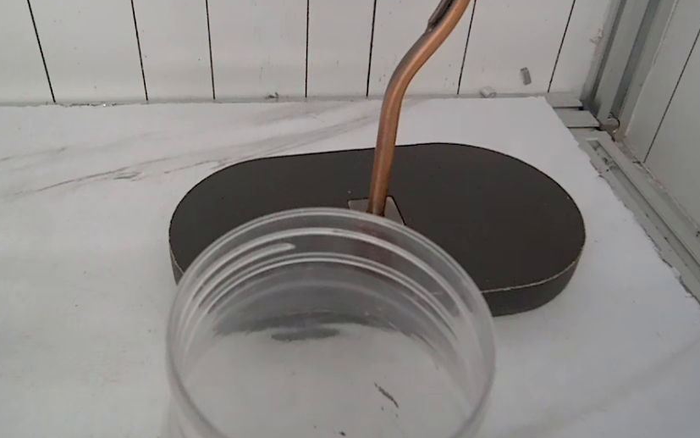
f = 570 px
[request] What's the straight distance from the surface at (x=519, y=241) over to the surface at (x=608, y=55)?
[reply] Approximately 9.6 in.
[request] How much distance lies between the surface at (x=291, y=19) and the surface at (x=81, y=236), point to point?
[reply] Approximately 8.7 in.
[request] How far back from the lens is the surface at (x=603, y=190)?
[reply] Approximately 14.8 in.
[request] depth from camera for the surface at (x=81, y=236)
[reply] Approximately 12.2 in.
[request] Tell me the distance from the camera to the surface at (x=608, y=55).
[reply] Approximately 18.4 in.
[request] distance camera the surface at (x=519, y=241)
[reply] Approximately 11.8 in.
[request] From where the camera stands, is the surface at (x=291, y=19) or the surface at (x=471, y=284) closer?
[reply] The surface at (x=471, y=284).
